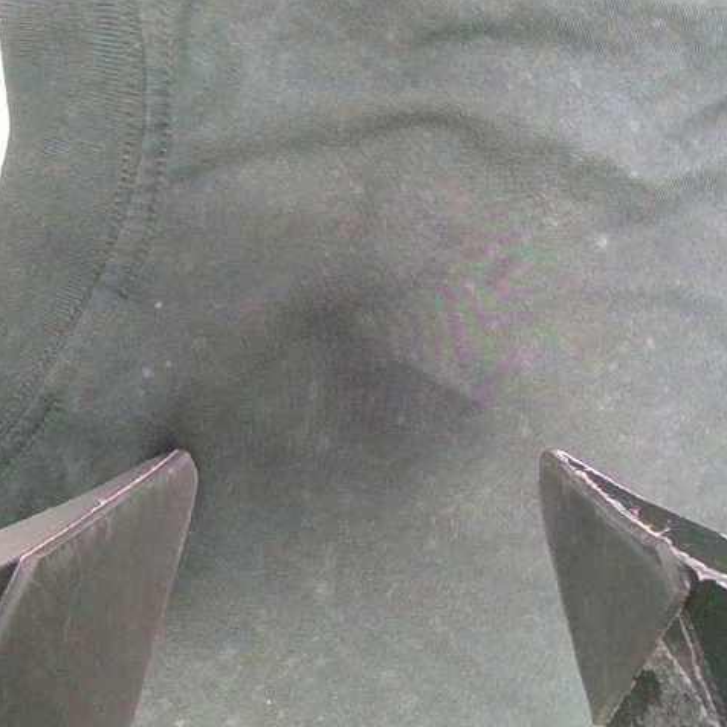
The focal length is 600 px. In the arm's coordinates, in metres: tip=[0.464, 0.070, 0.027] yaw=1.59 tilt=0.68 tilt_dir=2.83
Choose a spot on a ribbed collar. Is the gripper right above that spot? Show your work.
Ribbed collar: at (81, 271)
Spot straight below the gripper: (355, 450)
Offset right in the picture ≈ -0.062 m
Offset up in the picture ≈ 0.047 m
Picture right, in the arm's axes = (cos(yaw), sin(yaw)) = (cos(1.59), sin(1.59)) = (-0.019, 1.000)
Picture up, in the arm's axes = (-sin(yaw), cos(yaw)) = (-1.000, -0.019)
Move = offset right * picture right + offset up * picture up = -0.062 * (-0.019, 1.000) + 0.047 * (-1.000, -0.019) = (-0.046, -0.063) m
New position = tip + move = (0.464, 0.070) + (-0.046, -0.063) = (0.418, 0.007) m
Length of the move = sqrt((-0.046)^2 + (-0.063)^2) = 0.078 m
Lined up (within 0.02 m)? 0.078 >= 0.02, so no
